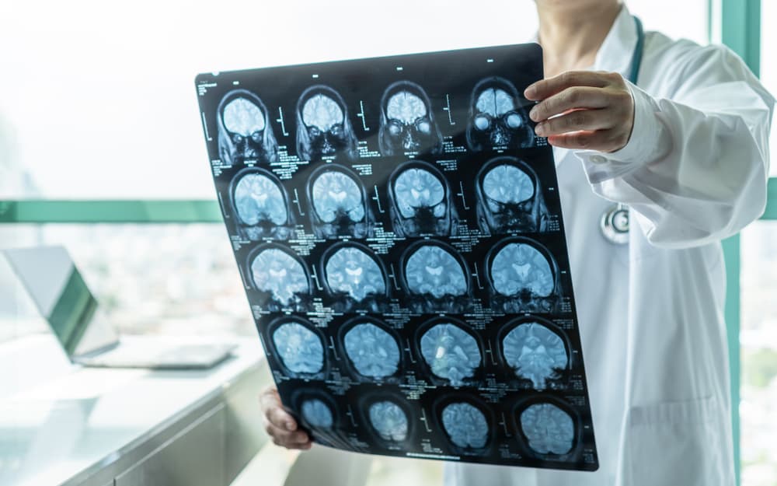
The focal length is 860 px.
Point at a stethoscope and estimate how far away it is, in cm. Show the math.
Location: (621, 210)
Opposite edges: (613, 243), (639, 20)
Apparent size = sqrt((639 - 613)**2 + (243 - 20)**2) = 225 px
True size ~ 26.7 cm
Depth = focal length * true size / apparent size = 860 * 26.7 / 225 = 102.1 cm
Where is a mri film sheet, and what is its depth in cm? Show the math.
Location: (407, 253)
Opposite edges: (301, 66), (525, 464)
Apparent size = sqrt((525 - 301)**2 + (464 - 66)**2) = 457 px
True size ~ 45.9 cm
Depth = focal length * true size / apparent size = 860 * 45.9 / 457 = 86.4 cm
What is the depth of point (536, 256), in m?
0.825
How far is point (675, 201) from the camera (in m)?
0.831
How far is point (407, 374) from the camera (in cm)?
93.2
